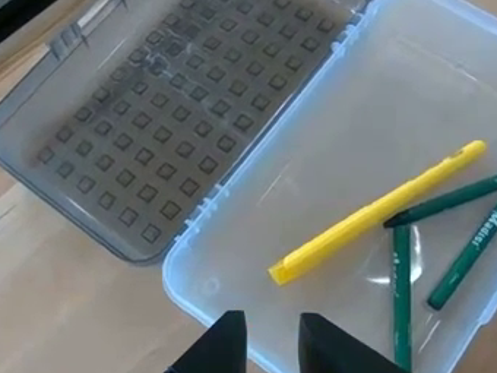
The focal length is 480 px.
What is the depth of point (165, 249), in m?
0.262
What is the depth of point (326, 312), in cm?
24.3
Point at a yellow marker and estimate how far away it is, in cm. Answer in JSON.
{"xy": [309, 256], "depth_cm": 24.4}
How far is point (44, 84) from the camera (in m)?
0.289
